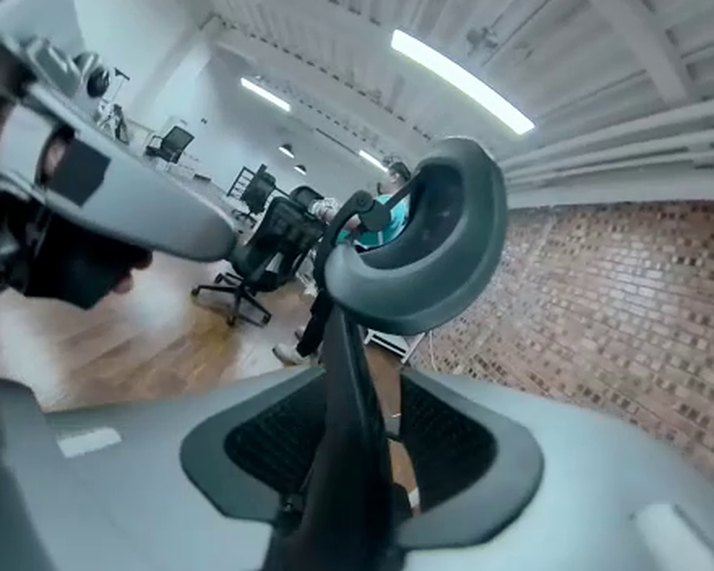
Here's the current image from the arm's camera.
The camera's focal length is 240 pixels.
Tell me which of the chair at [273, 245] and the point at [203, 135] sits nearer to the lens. The chair at [273, 245]
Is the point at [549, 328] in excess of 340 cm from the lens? No
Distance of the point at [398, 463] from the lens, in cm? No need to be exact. 149 cm
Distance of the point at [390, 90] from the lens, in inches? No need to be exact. 108 in
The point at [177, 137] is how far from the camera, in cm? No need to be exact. 337 cm
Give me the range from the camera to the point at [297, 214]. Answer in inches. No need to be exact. 60 in
